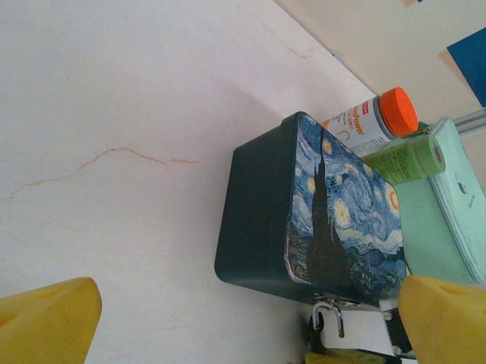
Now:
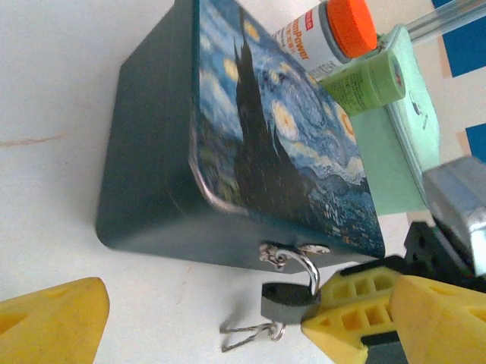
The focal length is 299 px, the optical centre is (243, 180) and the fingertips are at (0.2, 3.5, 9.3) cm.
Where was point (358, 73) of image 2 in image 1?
[403, 149]
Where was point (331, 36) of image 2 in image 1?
[381, 120]
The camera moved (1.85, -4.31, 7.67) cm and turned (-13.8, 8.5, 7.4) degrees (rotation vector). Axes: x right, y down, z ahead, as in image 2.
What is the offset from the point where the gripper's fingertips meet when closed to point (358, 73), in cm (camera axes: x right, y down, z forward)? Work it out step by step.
Same point in image 1: (403, 149)
Lens distortion: small
With the camera's turn undone = (403, 149) rotated by (13.8, -8.5, -7.4) degrees = (348, 60)
Parallax in y = 60 - 73 = -13 px
Pixels from centre = 60 - 180 = -120 px
Depth = (focal length * move down - pixels from centre * move ahead) / parallax = (299 * (-4.31) - (-120) * 7.67) / (-13) = (-1288.69 - (-920.4)) / (-13) = -368.29 / (-13) = 28.3 cm
Right of the camera = (x - centre x) * depth / focal length = (358 - 243) * 28.3 / 299 = 10.9 cm
Down from the camera = (y - centre y) * depth / focal length = (73 - 180) * 28.3 / 299 = -10.1 cm
From the fingertips = (right, down, depth) - fingertips = (10.9, -10.1, 28.3) - (0.2, 3.5, 9.3) = (10.7, -13.6, 19.0) cm
Between the fingers? no
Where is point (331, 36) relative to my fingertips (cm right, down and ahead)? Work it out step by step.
Same point in image 1: (381, 120)
Lens distortion: small
With the camera's turn undone = (381, 120) rotated by (13.8, -8.5, -7.4) degrees = (326, 30)
Parallax in y = 30 - 36 = -6 px, too small to triangulate
Depth by eye: about 22.6 cm
Right of the camera = (x - centre x) * depth / focal length = (331 - 243) * 22.6 / 299 = 6.7 cm
Down from the camera = (y - centre y) * depth / focal length = (36 - 180) * 22.6 / 299 = -10.9 cm
From the fingertips = (right, down, depth) - fingertips = (6.7, -10.9, 22.6) - (0.2, 3.5, 9.3) = (6.5, -14.4, 13.3) cm
Between the fingers? no
